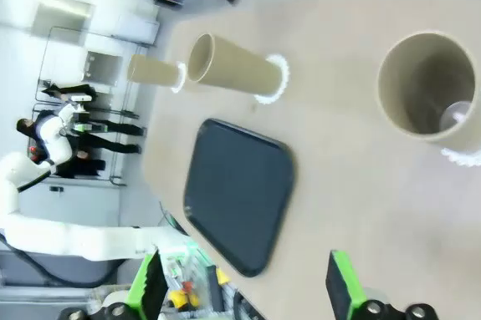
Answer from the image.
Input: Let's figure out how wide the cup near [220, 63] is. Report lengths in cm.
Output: 7.3
